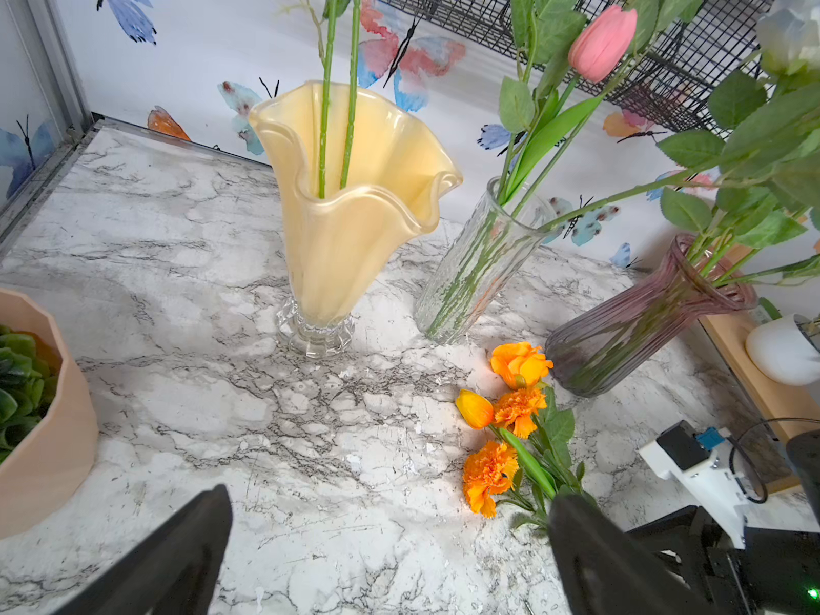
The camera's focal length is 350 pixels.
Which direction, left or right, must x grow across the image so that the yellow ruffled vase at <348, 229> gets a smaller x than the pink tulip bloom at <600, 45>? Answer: Right.
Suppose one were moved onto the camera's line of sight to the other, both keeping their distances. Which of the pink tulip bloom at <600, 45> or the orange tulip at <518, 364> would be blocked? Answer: The orange tulip.
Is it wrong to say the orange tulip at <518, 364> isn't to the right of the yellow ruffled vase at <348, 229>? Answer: Yes.
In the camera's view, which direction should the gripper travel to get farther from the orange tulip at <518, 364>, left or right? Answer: Left.
